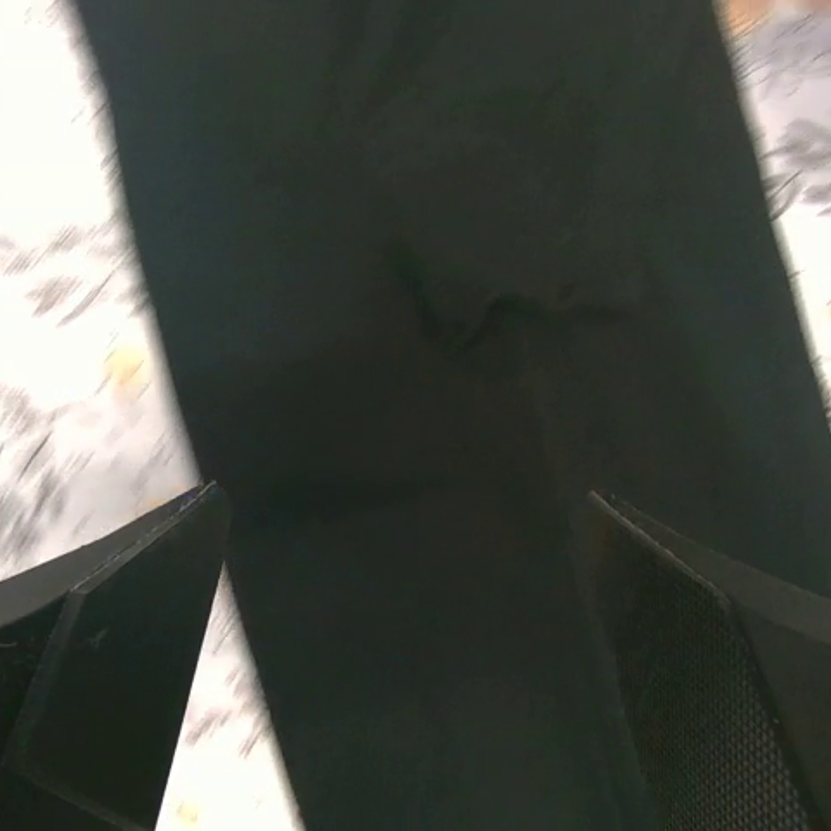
Pushing it toward the image centre, which direction does the floral cloth located at <25, 431> go: right or left?
Answer: Right.
Were the floral cloth located at <25, 431> exchanged with an item placed at the very middle of the picture, in which direction, left or right, would the item be carried?
Answer: Left.
